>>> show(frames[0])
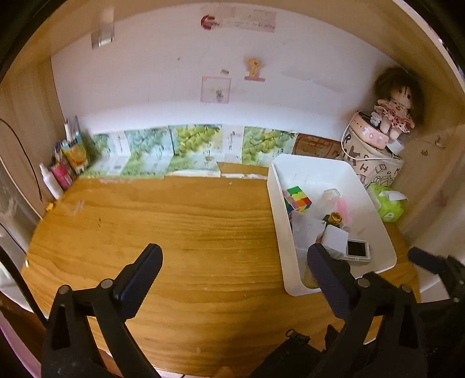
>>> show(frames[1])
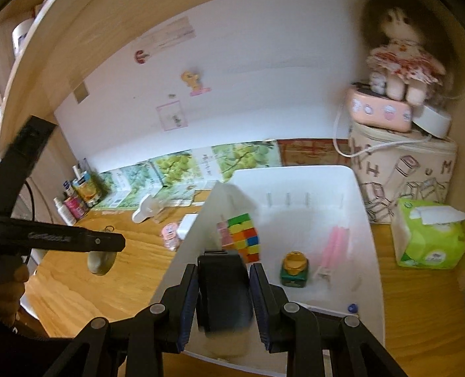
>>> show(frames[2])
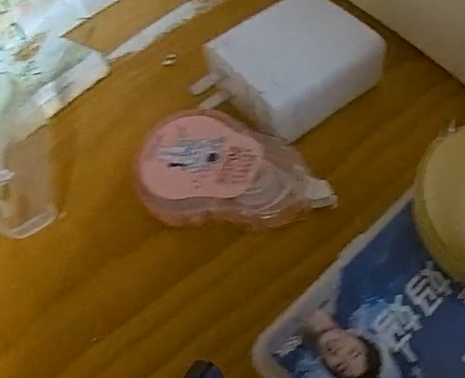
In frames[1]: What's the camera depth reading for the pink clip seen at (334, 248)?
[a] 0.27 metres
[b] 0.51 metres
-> a
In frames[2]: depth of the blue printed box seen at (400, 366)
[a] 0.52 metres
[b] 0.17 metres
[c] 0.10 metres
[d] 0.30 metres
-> c
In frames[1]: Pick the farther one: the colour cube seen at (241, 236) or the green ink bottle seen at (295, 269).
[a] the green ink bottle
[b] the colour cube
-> b
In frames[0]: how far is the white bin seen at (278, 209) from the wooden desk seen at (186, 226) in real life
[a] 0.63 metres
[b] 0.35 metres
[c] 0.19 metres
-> c
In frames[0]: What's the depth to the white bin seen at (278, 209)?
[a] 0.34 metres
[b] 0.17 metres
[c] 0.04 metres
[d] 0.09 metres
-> a
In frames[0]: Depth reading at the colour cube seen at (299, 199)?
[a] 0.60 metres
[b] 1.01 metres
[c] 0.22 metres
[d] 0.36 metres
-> d
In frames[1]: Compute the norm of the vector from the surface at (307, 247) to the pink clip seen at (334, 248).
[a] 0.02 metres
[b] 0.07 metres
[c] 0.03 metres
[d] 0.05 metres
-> d
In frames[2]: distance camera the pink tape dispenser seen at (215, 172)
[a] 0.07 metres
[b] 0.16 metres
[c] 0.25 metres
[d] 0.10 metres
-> b
